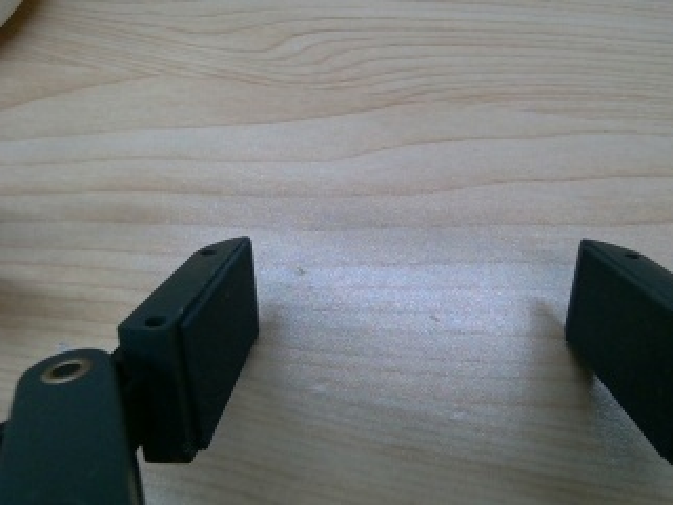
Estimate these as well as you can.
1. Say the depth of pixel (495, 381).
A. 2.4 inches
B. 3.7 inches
B
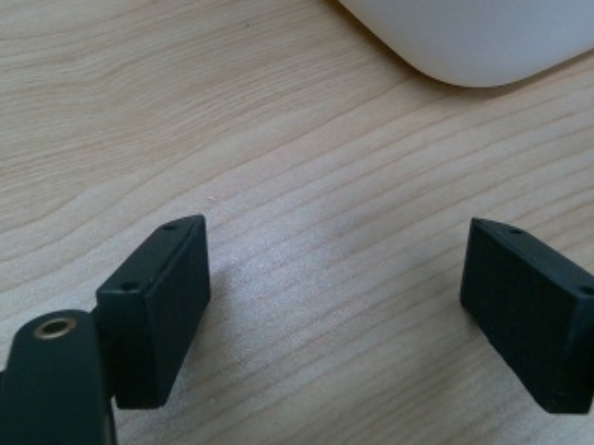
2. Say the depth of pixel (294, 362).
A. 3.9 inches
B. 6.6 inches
A
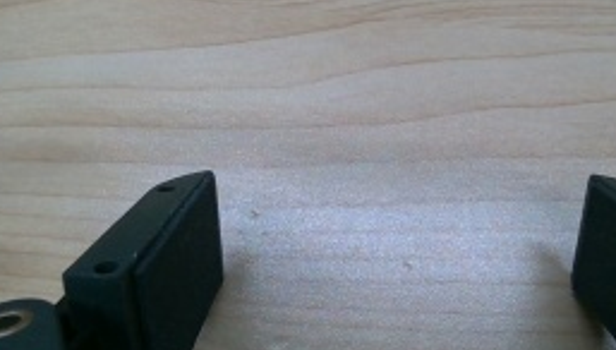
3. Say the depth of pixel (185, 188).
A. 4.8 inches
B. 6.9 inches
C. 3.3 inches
C
